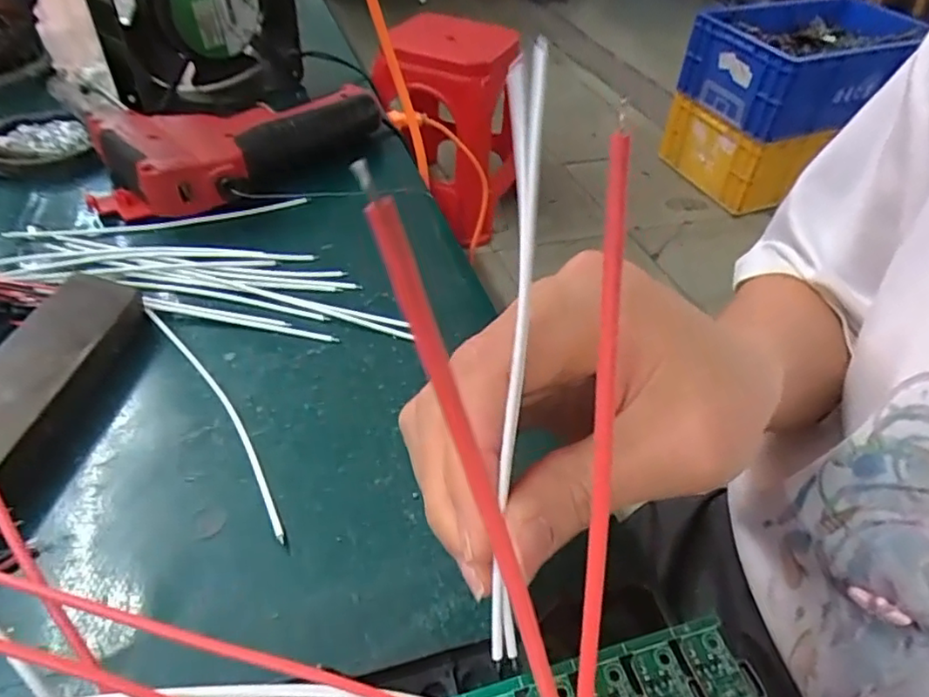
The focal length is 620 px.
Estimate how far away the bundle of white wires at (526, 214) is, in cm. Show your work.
Edges: (522, 64), (507, 656)
Real span ≈ 13.2 cm
Span in pixels = √((522 − 507)² + (656 − 64)²) = 592 px
Depth = focal length × real span / span in pixels = 620 × 13.2 / 592 = 13.8 cm
